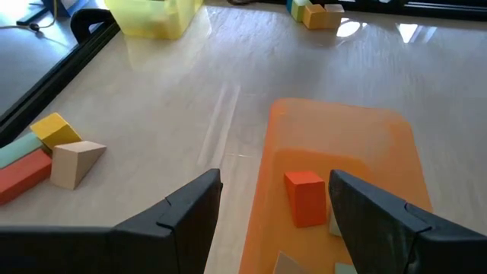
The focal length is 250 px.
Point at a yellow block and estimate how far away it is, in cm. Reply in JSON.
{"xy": [53, 130], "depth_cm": 26.4}
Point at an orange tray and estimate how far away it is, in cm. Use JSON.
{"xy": [325, 136], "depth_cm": 29.7}
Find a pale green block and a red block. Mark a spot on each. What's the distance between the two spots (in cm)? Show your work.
Pale green block: at (27, 143), depth ≈ 27.1 cm
Red block: at (29, 170), depth ≈ 25.1 cm
Gap in the image plane ≈ 3.4 cm
Depth gap = 27.1 − 25.1 = 2.0 cm
Straight-line distance = √(gap in the image plane² + depth gap²) = √(3.4² + 2.0²) = 3.9 cm
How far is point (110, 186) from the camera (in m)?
0.258
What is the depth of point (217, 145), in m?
0.290
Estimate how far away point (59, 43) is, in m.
0.425
